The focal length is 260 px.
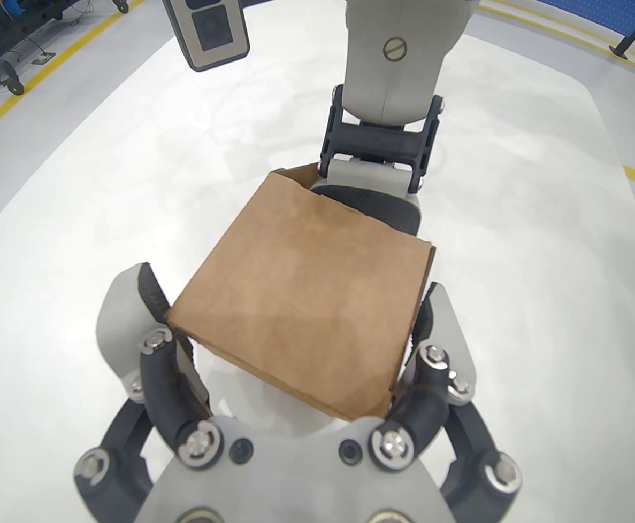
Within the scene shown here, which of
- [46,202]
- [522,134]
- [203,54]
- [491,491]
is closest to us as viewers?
[491,491]

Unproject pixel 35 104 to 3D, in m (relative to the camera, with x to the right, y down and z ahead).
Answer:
(-1.412, -0.799, 1.090)

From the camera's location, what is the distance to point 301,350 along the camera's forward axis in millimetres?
89

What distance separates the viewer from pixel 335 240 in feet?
0.345

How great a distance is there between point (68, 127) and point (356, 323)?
1594mm

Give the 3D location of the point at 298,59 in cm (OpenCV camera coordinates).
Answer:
(-2.2, -24.5, 30.9)

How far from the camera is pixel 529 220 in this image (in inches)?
9.66

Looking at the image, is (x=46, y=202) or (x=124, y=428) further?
(x=46, y=202)

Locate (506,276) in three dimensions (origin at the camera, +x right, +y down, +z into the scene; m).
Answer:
(0.154, 0.012, 0.213)

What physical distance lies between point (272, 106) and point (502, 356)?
0.301 meters

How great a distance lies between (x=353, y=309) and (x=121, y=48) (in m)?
2.112

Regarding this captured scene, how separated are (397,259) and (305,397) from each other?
0.065 metres

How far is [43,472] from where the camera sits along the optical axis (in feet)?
0.360

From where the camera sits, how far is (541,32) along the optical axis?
196.3 cm

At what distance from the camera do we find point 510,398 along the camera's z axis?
0.554ft

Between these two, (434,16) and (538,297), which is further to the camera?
(538,297)

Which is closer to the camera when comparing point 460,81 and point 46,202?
point 46,202

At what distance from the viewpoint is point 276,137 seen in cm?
24.6

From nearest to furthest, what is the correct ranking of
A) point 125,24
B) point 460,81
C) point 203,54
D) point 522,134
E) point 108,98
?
point 203,54, point 108,98, point 522,134, point 460,81, point 125,24

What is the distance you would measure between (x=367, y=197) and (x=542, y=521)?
0.220m

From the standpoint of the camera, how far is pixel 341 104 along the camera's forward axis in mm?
117

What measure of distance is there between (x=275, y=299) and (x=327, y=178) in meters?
0.066

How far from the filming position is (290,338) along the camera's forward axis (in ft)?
0.295
